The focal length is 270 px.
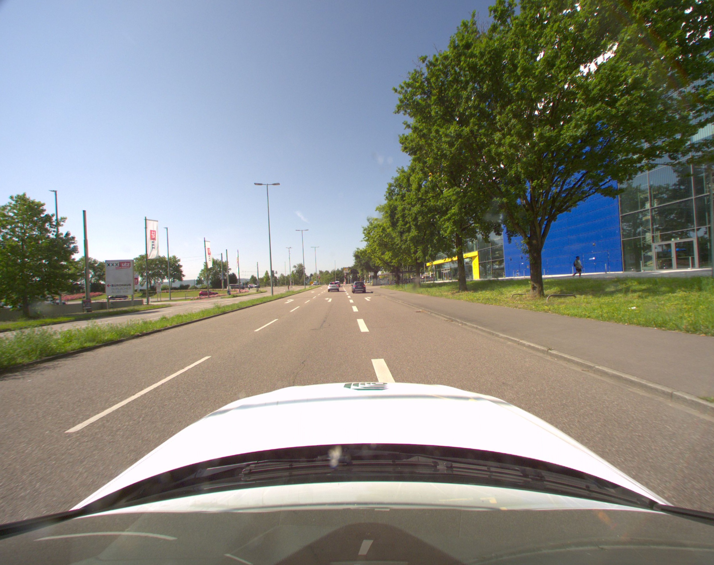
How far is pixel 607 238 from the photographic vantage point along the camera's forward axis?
2576 centimetres

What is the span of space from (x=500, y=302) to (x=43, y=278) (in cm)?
3315

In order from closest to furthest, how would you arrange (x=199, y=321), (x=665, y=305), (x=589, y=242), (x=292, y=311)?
(x=665, y=305)
(x=199, y=321)
(x=292, y=311)
(x=589, y=242)

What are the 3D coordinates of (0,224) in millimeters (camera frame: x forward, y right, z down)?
(20340, -27487, -4239)

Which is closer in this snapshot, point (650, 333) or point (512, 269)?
point (650, 333)

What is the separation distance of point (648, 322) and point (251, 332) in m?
10.6

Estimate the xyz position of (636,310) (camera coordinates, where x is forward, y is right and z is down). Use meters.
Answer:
(7.44, 7.64, 0.82)

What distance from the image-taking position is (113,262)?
1259 inches

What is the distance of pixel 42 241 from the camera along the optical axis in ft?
69.3

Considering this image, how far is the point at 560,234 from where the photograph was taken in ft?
102

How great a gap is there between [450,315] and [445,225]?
1099 centimetres

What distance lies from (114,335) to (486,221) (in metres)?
18.8

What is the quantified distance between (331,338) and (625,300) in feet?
31.1

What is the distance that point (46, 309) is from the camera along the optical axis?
28.5 m

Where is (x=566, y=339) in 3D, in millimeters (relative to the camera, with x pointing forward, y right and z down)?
(5775, 4421, 1250)

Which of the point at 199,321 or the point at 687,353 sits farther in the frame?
the point at 199,321

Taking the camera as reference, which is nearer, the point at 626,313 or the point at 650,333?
the point at 650,333

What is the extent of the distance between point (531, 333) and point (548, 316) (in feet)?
8.49

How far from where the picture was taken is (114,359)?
5.75 m

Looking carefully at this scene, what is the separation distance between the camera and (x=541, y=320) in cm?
802

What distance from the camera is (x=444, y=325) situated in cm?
882

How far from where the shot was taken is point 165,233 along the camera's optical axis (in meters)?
49.6

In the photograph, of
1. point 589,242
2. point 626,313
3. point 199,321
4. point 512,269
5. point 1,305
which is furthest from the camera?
point 512,269
